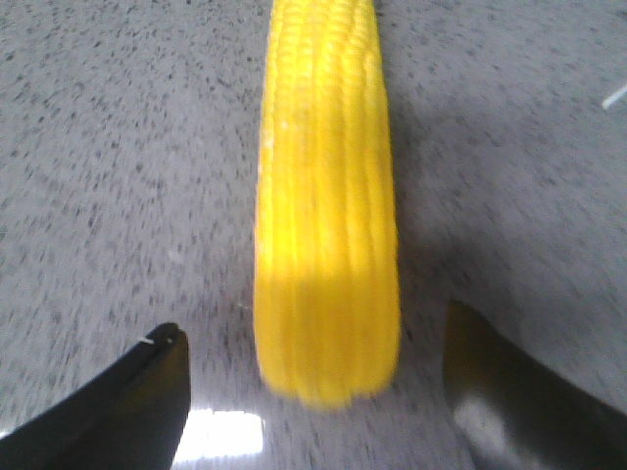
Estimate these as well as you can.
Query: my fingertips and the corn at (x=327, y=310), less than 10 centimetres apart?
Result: Yes.
